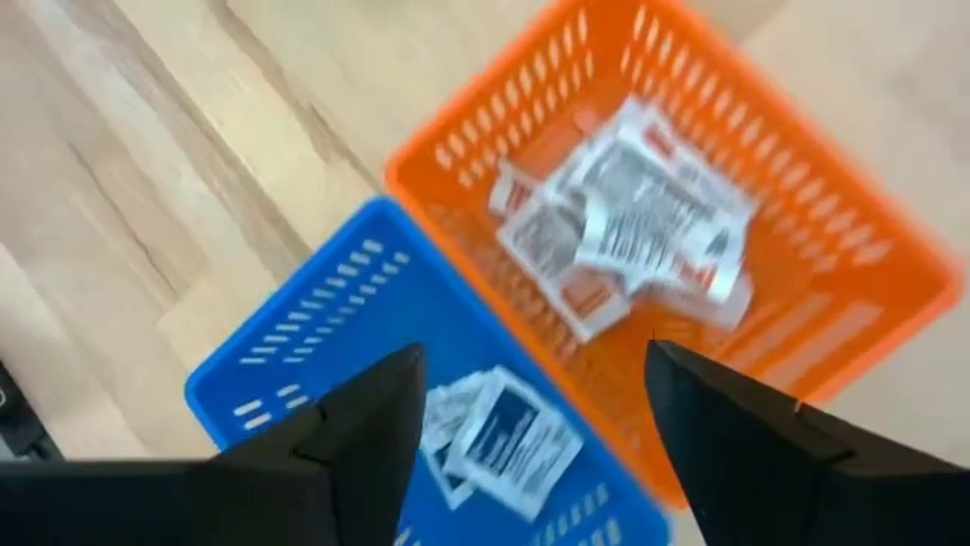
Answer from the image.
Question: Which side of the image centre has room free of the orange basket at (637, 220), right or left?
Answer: left

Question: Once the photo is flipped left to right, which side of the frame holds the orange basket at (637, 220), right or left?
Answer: left

